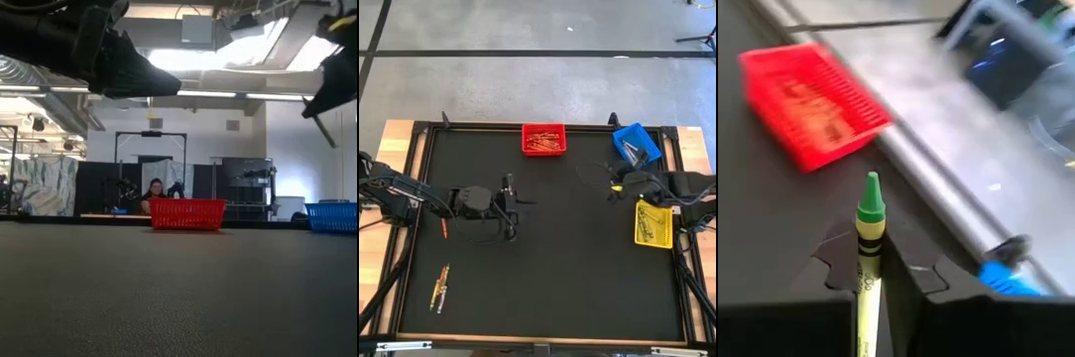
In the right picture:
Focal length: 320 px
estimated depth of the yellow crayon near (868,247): 9.3 cm
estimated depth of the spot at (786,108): 32.3 cm
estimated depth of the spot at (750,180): 30.7 cm
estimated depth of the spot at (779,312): 3.7 cm
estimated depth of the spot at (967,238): 40.4 cm
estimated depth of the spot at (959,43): 311.0 cm
